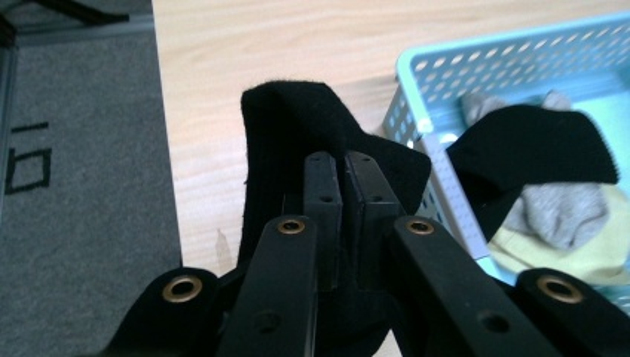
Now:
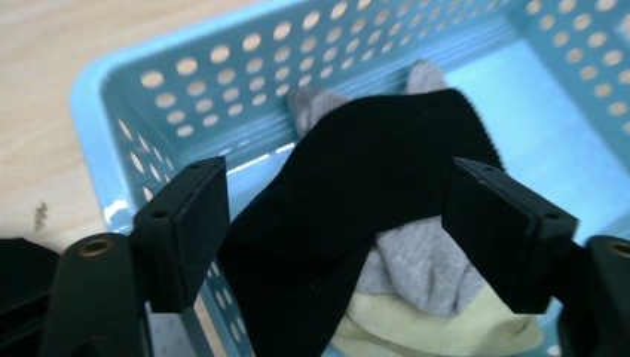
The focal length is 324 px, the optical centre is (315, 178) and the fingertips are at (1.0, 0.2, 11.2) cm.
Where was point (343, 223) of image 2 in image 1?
[508, 172]
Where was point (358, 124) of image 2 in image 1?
[516, 119]
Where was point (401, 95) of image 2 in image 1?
[542, 109]
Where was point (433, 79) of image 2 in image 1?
[562, 104]
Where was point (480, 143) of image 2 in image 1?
[598, 146]
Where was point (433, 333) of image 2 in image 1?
[551, 261]
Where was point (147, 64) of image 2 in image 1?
[427, 57]
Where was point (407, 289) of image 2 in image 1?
[540, 225]
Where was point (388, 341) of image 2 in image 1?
[520, 259]
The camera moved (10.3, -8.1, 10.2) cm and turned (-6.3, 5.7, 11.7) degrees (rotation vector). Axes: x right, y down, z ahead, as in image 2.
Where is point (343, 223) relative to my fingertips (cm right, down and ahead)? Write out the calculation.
Same point in image 1: (508, 172)
Lens distortion: small
With the camera's turn undone = (508, 172) rotated by (6.3, -5.7, -11.7) degrees = (461, 103)
Disparity in y = 103 - 223 = -120 px
Pixels from centre = 103 - 178 = -75 px
Depth = (focal length * move down - pixels from centre * move ahead) / disparity = (324 * (-8.1) - (-75) * 10.2) / (-120) = (-2624.4 - (-765)) / (-120) = -1859.4 / (-120) = 15.5 cm
Right of the camera = (x - centre x) * depth / focal length = (343 - 315) * 15.5 / 324 = 1.3 cm
Down from the camera = (y - centre y) * depth / focal length = (223 - 178) * 15.5 / 324 = 2.2 cm
From the fingertips = (right, down, depth) - fingertips = (1.3, 2.2, 15.5) - (1.0, 0.2, 11.2) = (0.3, 2.0, 4.3) cm
Between the fingers? no
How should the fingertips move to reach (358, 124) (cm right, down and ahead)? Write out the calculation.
Same point in image 1: (516, 119)
Lens distortion: small
With the camera's turn undone = (516, 119) rotated by (6.3, -5.7, -11.7) degrees = (461, 50)
Disparity in x = 461 - 358 = 103 px
Pixels from centre = 461 - 315 = 146 px
Depth = (focal length * move right - pixels from centre * move ahead) / disparity = (324 * 10.3 - 146 * 10.2) / 103 = (3337.2 - 1489.2) / 103 = 1848 / 103 = 17.9 cm
Right of the camera = (x - centre x) * depth / focal length = (358 - 315) * 17.9 / 324 = 2.4 cm
Down from the camera = (y - centre y) * depth / focal length = (124 - 178) * 17.9 / 324 = -3.0 cm
From the fingertips = (right, down, depth) - fingertips = (2.4, -3.0, 17.9) - (1.0, 0.2, 11.2) = (1.4, -3.2, 6.7) cm
Between the fingers? no
